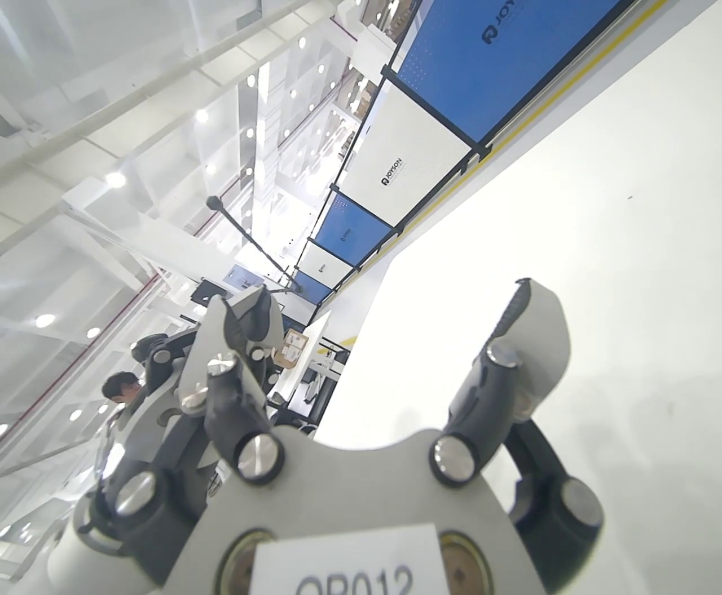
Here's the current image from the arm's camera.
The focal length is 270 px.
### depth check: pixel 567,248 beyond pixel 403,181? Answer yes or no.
no

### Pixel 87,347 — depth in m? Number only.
5.57

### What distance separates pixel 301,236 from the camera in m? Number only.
6.31

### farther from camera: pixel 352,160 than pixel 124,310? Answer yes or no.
no

